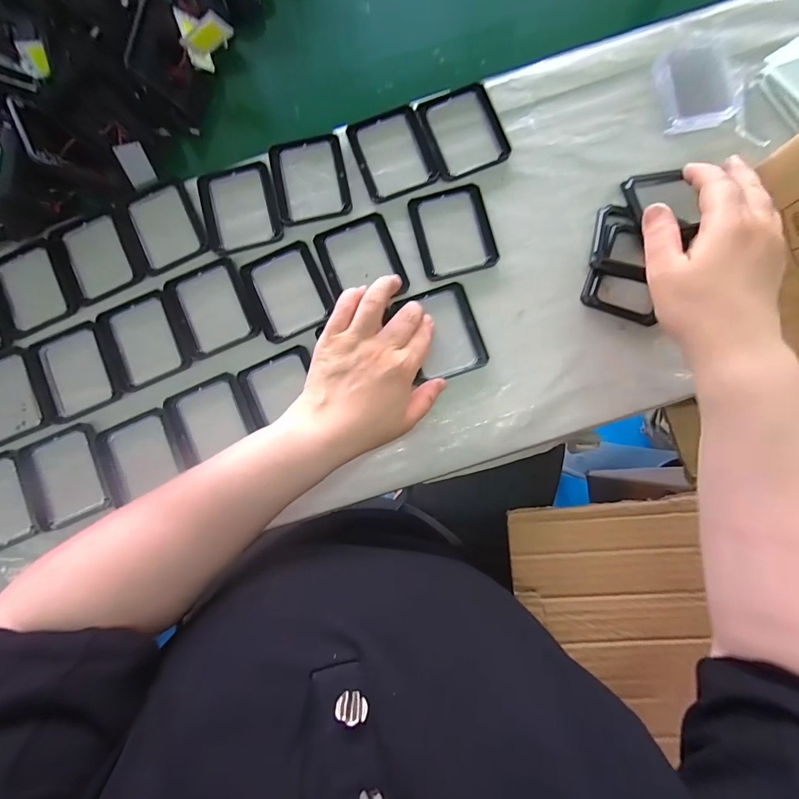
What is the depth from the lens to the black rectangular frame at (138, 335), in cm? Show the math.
Edge pixels: (128, 301), (160, 379)
Real span parallel to the image plane ≈ 7.6 cm
Apparent span = √((160 - 128)² + (379 - 301)²) = 84 px
Focal length ≈ 380 px
Depth = focal length × real span / apparent span = 380 × 7.6 / 84 = 34.4 cm
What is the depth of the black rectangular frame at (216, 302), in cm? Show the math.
Edge pixels: (196, 269), (228, 348)
Real span parallel to the image plane ≈ 7.6 cm
Apparent span = √((228 - 196)² + (348 - 269)²) = 85 px
Depth = focal length × real span / apparent span = 380 × 7.6 / 85 = 34.0 cm
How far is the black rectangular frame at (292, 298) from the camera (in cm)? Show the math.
Edge pixels: (269, 253), (305, 331)
Real span parallel to the image plane ≈ 7.8 cm
Apparent span = √((305 - 269)² + (331 - 253)²) = 86 px
Depth = focal length × real span / apparent span = 380 × 7.8 / 86 = 34.5 cm
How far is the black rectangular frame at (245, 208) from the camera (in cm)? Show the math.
Edge pixels: (229, 169), (249, 249)
Real span parallel to the image plane ≈ 7.5 cm
Apparent span = √((249 - 229)² + (249 - 169)²) = 82 px
Depth = focal length × real span / apparent span = 380 × 7.5 / 82 = 34.8 cm
